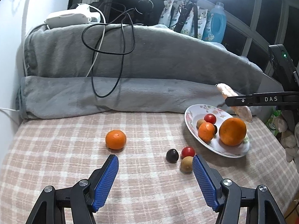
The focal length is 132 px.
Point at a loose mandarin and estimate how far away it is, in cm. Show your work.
Location: (116, 139)
Endpoints: (116, 129), (116, 150)
Apparent size = 150 - 129 = 21 px
Real size: about 3.5 cm
Depth = focal length * real size / apparent size = 132 * 3.5 / 21 = 22.0 cm
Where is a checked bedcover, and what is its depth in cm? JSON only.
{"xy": [51, 151], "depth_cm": 17.9}
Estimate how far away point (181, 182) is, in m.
0.20
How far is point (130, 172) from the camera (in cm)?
19.3
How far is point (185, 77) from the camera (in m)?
0.35
